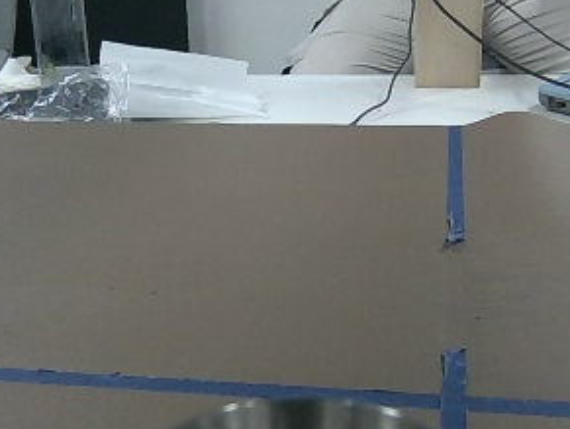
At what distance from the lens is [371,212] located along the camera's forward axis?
0.54 meters

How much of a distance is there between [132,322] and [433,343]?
0.446 ft

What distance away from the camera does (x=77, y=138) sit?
0.72 metres

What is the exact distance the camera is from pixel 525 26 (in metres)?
1.58

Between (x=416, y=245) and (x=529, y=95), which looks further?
(x=529, y=95)

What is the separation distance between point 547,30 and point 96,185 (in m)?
1.14

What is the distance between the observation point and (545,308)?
413 mm

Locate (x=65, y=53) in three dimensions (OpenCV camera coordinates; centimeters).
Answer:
(-29.3, -21.5, 121.4)

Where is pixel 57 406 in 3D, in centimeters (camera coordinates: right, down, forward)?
(-8.7, 7.4, 35.1)

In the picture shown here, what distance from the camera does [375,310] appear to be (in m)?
0.42

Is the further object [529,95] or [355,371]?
[529,95]

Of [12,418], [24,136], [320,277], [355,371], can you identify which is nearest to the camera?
[12,418]

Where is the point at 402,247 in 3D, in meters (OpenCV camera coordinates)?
(0.063, 0.018, 0.485)

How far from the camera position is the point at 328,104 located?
4.034ft

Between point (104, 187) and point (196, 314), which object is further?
point (104, 187)

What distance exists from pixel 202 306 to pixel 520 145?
31.5 centimetres

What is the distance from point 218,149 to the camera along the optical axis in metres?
0.67

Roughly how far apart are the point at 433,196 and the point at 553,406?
23.3 cm

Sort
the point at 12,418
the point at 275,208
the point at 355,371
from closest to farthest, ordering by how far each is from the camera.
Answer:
the point at 12,418
the point at 355,371
the point at 275,208

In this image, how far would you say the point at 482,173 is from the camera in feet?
1.96

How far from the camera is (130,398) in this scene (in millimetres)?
355

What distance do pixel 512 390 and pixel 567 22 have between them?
1305mm

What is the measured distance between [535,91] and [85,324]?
3.237 ft
